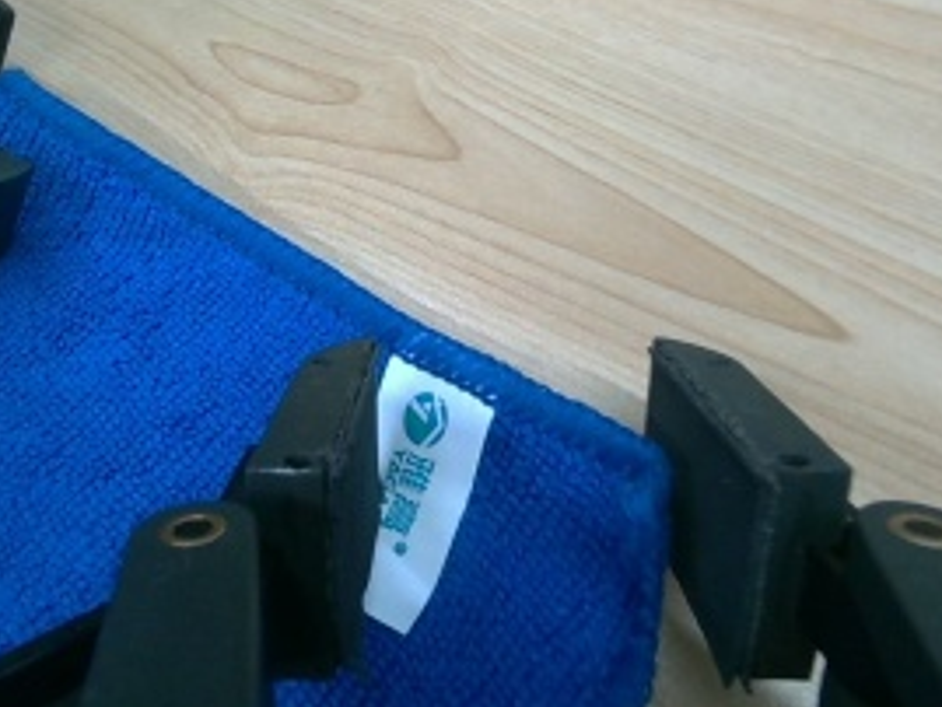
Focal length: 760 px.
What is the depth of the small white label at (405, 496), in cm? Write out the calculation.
Physical span ≈ 2.9 cm
Edge pixels: (368, 615), (443, 378)
Span in the image = √((443 - 368)² + (615 - 378)²) = 249 px
Depth = focal length · physical span / span in the image = 760 · 2.9 / 249 = 8.9 cm
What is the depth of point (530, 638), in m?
0.082
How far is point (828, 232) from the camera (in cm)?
12.6
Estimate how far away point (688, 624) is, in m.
0.095
